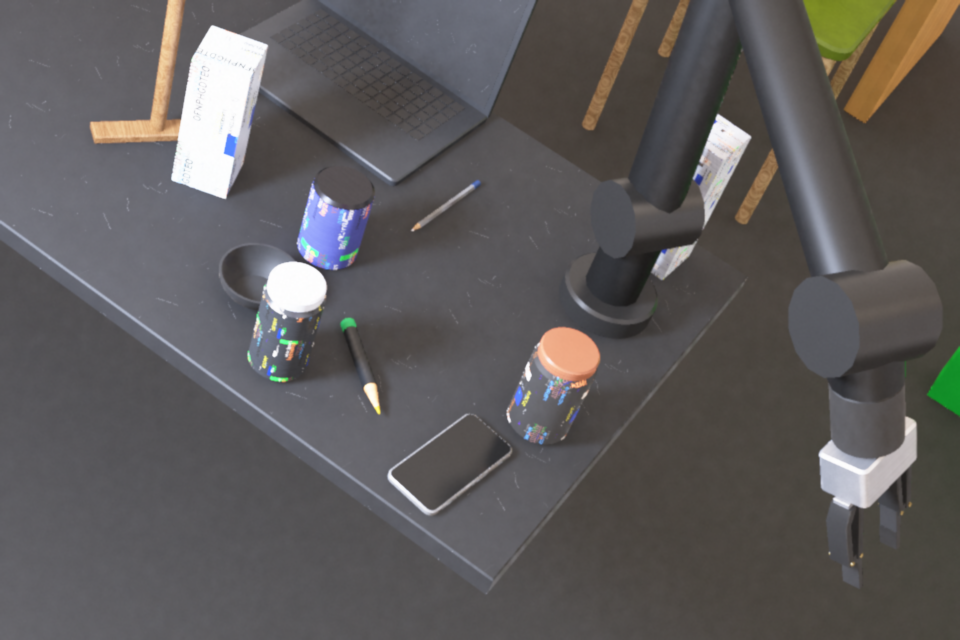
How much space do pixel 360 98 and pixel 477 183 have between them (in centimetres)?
20.3

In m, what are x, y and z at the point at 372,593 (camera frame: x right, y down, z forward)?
(-0.163, 0.414, 2.297)

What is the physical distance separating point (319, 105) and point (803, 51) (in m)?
0.76

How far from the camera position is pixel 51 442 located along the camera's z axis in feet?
7.63

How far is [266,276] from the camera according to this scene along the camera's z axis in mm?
1797

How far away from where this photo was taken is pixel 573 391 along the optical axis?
65.77 inches

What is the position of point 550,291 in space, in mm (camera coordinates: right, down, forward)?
(89, -36, 1919)

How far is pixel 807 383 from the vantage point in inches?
112.95

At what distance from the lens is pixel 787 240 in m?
3.14

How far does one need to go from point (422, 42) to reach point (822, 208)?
0.86m

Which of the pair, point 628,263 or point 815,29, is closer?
point 628,263

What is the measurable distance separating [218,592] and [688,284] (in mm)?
827

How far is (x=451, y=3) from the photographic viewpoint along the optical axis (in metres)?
2.06

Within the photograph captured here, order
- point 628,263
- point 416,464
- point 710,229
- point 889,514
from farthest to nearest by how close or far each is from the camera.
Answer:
point 710,229
point 628,263
point 416,464
point 889,514

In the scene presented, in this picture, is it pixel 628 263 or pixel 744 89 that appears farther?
pixel 744 89

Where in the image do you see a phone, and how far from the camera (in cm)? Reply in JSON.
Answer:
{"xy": [449, 464], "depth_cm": 167.7}

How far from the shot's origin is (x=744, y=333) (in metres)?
2.92

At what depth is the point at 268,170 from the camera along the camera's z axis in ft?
6.33

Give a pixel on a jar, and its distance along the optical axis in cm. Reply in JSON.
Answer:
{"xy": [554, 385], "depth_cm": 166.5}
